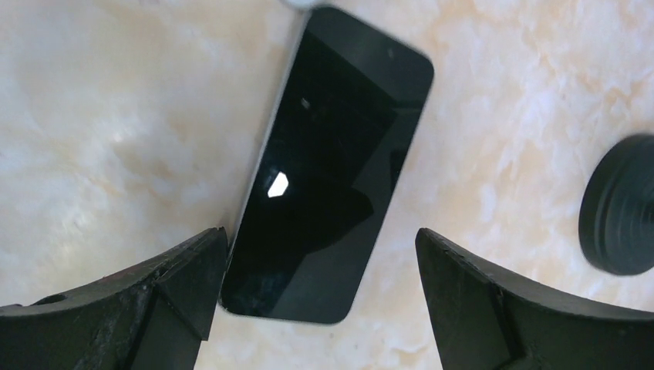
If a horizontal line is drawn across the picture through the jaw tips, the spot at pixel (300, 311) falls below it.
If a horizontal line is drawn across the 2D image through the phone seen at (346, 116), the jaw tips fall below it.
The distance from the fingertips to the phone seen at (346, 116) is 5.6 cm.
